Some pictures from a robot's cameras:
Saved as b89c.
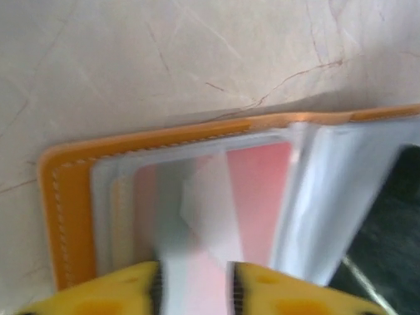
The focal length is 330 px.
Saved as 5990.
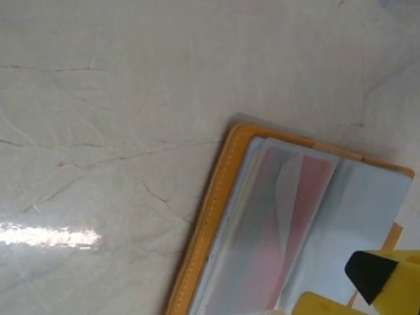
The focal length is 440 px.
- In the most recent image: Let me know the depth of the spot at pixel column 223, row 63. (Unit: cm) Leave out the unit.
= 17.3
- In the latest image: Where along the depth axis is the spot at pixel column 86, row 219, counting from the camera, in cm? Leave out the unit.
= 16.0
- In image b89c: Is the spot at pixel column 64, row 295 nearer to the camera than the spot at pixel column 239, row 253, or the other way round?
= spot at pixel column 64, row 295
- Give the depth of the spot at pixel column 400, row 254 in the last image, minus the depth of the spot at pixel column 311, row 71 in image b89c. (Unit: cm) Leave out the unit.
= 11.7
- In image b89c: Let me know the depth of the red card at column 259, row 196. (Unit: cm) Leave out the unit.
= 10.8
